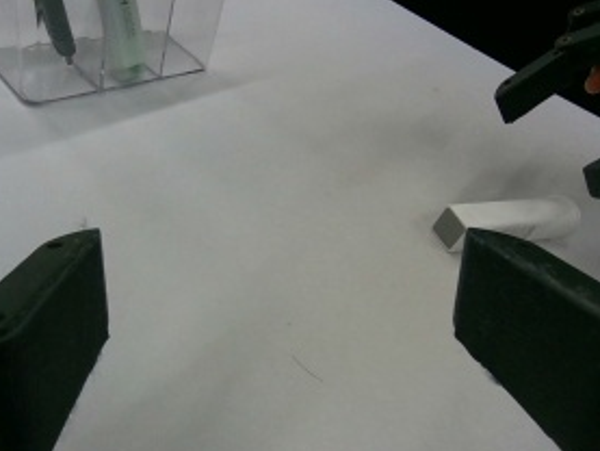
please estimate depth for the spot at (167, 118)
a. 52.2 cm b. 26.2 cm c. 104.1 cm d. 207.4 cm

b

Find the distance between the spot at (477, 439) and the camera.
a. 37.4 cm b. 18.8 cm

b

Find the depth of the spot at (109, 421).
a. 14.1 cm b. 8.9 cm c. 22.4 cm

a

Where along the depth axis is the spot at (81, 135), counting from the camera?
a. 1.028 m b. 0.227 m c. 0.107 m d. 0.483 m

b

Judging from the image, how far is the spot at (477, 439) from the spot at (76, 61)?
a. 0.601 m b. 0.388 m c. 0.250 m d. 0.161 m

c

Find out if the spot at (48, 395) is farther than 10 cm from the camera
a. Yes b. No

b

